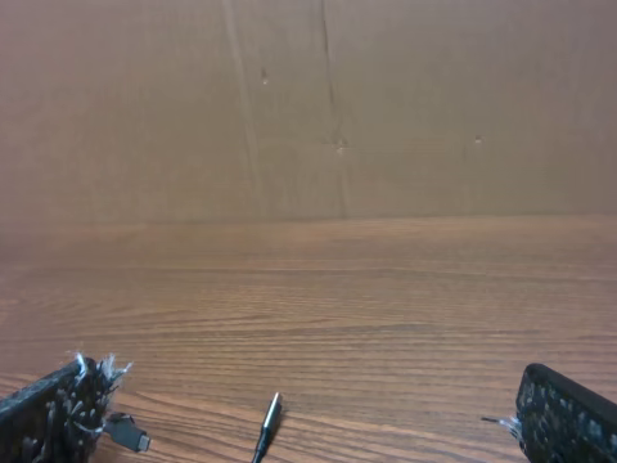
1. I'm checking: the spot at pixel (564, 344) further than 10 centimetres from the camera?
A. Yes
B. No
A
